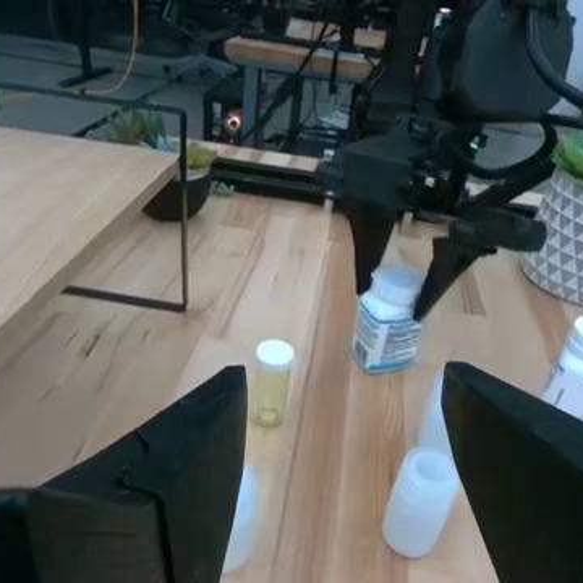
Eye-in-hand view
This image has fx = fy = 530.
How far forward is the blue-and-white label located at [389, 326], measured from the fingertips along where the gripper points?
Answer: 0.285 m
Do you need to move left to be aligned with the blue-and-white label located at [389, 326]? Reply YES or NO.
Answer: NO
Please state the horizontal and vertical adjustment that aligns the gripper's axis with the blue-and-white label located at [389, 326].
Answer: right 0.062 m, down 0.107 m
